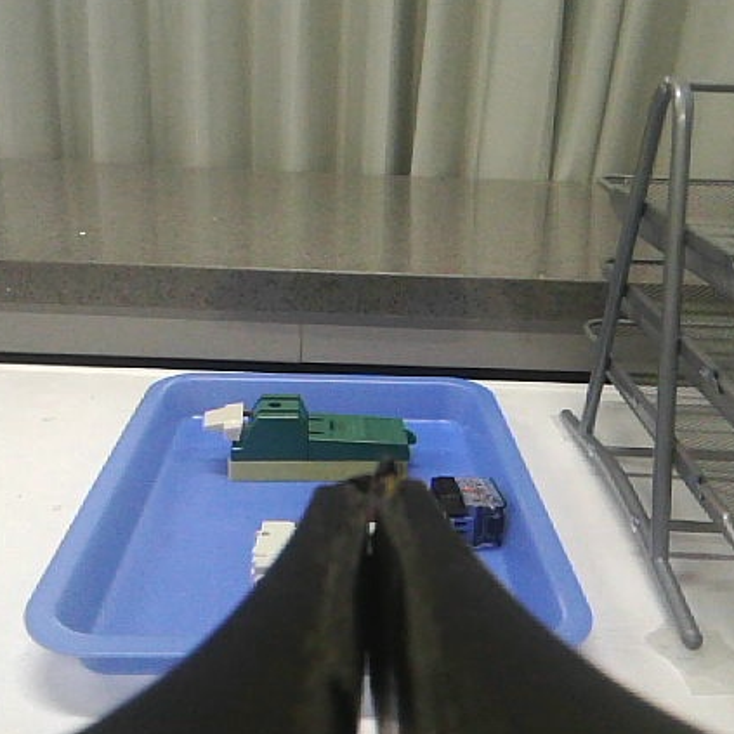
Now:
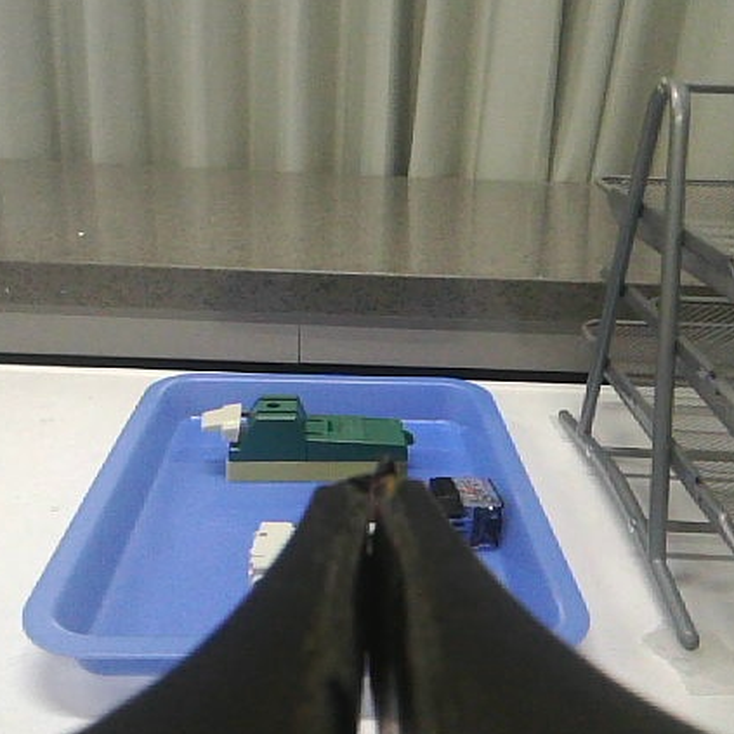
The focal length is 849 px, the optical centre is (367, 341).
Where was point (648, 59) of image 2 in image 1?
[649, 59]
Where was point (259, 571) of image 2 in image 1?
[260, 571]
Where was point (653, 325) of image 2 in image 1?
[656, 324]
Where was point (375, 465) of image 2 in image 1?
[376, 466]
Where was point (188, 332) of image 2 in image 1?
[189, 331]
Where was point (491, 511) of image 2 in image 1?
[493, 510]
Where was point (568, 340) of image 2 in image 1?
[570, 340]
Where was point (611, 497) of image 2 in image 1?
[614, 496]
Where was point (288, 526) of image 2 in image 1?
[290, 526]
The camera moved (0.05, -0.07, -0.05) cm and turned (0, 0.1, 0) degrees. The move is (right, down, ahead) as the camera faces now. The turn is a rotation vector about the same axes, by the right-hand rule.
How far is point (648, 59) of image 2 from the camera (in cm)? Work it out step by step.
In image 1: (649, 59)
Lens distortion: small
Without the rotation = (649, 59) rotated by (0, -0.1, 0) degrees = (647, 59)
Shift in x = 647 - 648 = -1 px, too small to triangulate
Depth by eye: about 124.7 cm
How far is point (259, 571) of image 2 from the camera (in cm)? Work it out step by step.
In image 1: (260, 571)
Lens distortion: small
Without the rotation = (260, 571) rotated by (0, -0.1, 0) degrees = (258, 571)
Shift in x = 258 - 259 = -1 px, too small to triangulate
Depth by eye: about 41.5 cm
